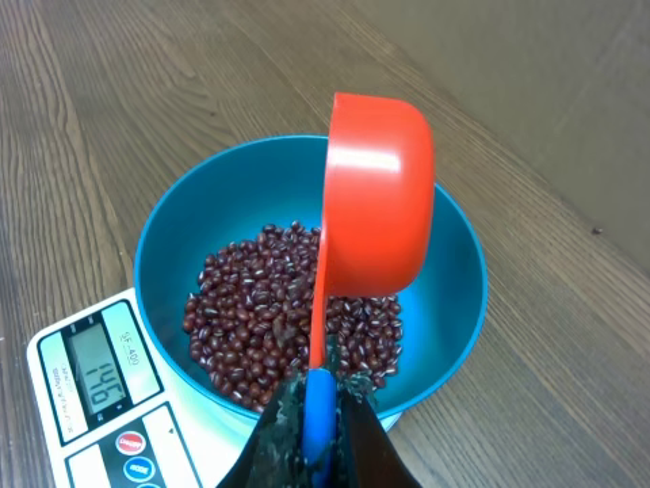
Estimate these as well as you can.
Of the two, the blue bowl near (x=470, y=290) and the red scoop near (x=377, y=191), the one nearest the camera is the red scoop.
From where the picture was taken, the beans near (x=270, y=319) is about 9 inches away.
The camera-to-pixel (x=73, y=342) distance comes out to 10 inches.
